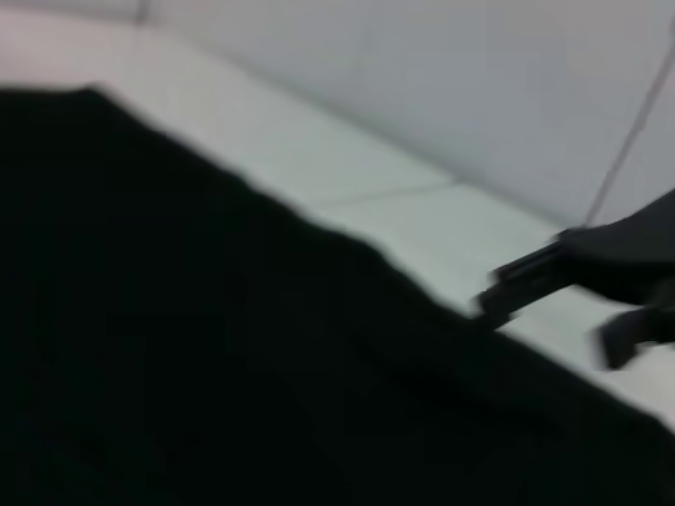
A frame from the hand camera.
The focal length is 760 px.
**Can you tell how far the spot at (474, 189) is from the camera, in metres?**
roughly 1.037 metres

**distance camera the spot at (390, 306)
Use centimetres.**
roughly 58.3 centimetres

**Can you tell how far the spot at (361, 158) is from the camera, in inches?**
roughly 39.4 inches

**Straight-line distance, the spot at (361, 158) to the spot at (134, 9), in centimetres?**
roughly 50.2 centimetres

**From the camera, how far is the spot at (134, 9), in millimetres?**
roughly 1233 millimetres

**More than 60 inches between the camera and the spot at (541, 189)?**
nope

